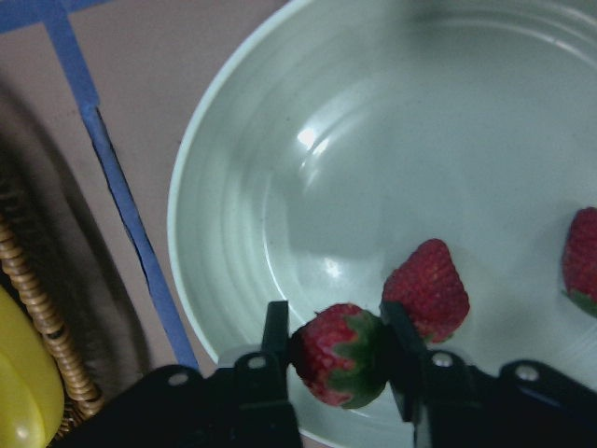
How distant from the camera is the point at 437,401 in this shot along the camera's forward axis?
0.285 feet

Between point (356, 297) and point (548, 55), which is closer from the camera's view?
point (548, 55)

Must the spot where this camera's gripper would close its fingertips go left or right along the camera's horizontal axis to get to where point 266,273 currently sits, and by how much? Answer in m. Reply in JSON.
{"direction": "left", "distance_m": 0.028}

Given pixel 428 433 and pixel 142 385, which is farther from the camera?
pixel 142 385

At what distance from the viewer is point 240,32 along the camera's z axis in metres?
0.148

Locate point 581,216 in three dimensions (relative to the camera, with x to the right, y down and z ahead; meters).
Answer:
(0.098, -0.002, 0.154)

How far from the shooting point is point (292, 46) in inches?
5.34

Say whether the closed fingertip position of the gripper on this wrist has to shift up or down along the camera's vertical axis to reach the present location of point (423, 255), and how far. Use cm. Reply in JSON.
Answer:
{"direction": "up", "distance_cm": 2.6}

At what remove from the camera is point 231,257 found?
17.5 centimetres

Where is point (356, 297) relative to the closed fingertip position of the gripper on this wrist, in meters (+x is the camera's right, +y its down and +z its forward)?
(0.010, -0.007, 0.026)

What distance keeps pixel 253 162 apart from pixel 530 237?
0.108 metres

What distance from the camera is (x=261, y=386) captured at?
0.323ft

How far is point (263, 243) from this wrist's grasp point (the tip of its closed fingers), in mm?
45

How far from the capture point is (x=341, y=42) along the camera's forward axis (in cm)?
13.7

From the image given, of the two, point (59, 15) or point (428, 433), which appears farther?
point (59, 15)

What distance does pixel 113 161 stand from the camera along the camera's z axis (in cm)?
17.3

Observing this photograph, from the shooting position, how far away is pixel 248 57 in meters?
0.134

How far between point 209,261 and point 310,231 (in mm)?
42

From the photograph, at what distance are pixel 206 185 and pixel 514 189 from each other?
0.367 feet

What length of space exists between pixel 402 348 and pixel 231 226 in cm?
8.0

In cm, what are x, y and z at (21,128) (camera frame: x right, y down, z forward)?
(-11.1, -3.7, 17.0)

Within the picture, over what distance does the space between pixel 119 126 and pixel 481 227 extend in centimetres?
14.3

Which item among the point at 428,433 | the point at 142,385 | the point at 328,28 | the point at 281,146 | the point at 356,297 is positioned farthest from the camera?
the point at 356,297

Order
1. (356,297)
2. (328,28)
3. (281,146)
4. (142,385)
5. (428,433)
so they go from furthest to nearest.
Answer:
(356,297) → (281,146) → (328,28) → (142,385) → (428,433)

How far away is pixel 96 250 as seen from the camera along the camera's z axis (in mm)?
191

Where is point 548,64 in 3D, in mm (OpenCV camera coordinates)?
(76, -49, 136)

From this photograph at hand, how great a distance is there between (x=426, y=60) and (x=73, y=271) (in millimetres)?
172
